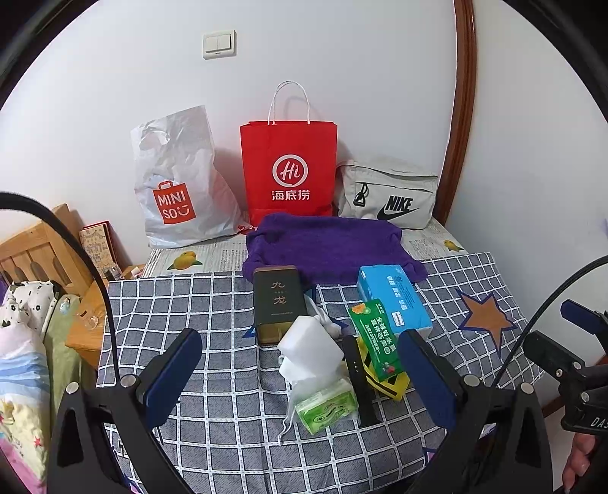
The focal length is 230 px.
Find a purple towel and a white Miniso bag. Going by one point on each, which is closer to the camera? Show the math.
Purple towel: at (326, 243), depth ≈ 56.6 cm
White Miniso bag: at (178, 182), depth ≈ 41.7 cm
Depths: 41.7 < 56.6
Closer: white Miniso bag
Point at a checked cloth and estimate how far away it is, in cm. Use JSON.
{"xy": [182, 304], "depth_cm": 40.2}
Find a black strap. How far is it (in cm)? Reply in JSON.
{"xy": [359, 380], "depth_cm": 27.5}
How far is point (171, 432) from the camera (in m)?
0.226
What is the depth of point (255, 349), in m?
0.341
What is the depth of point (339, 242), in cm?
57.4
